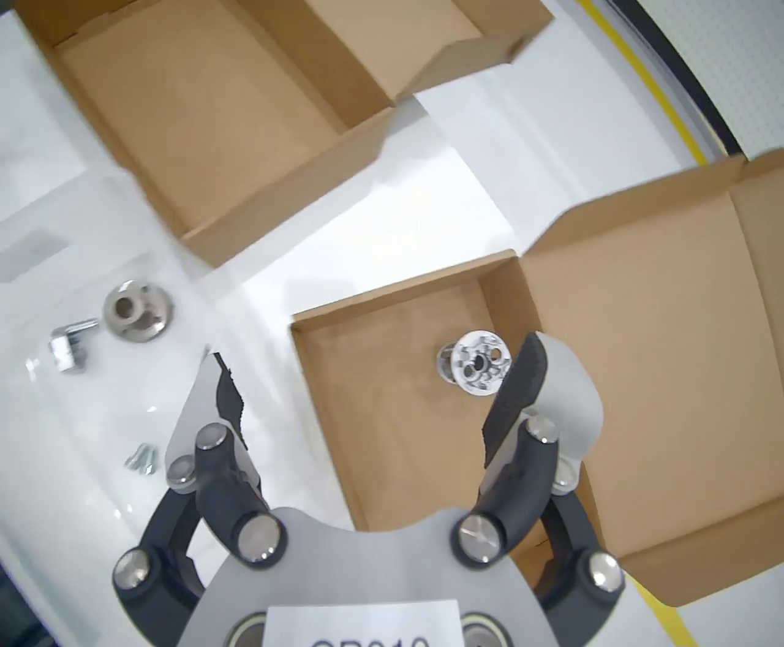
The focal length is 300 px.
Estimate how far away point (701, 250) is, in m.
0.240
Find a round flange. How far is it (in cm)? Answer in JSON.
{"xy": [134, 309], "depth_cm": 25.7}
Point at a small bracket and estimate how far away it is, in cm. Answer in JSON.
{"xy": [69, 344], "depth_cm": 24.3}
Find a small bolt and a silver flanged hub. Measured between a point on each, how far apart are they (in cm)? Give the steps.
Small bolt: pixel (141, 461), depth: about 25.7 cm
Silver flanged hub: pixel (474, 364), depth: about 26.4 cm
Gap across the image: about 30.7 cm
Depth gap = 26.4 - 25.7 = 0.7 cm
Total distance = sqrt(gap across the image^2 + depth gap^2) = sqrt(30.7^2 + 0.7^2) = 30.7 cm
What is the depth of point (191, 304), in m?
0.275
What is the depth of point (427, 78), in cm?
27.6
